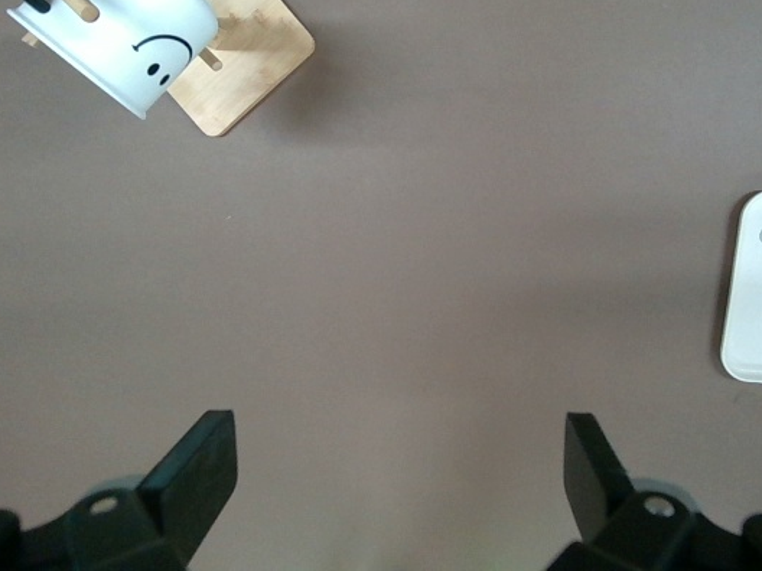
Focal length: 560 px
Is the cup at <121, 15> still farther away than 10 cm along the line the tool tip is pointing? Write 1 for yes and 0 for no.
1
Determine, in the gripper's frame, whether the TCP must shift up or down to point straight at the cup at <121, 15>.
up
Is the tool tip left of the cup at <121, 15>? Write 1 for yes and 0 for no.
0
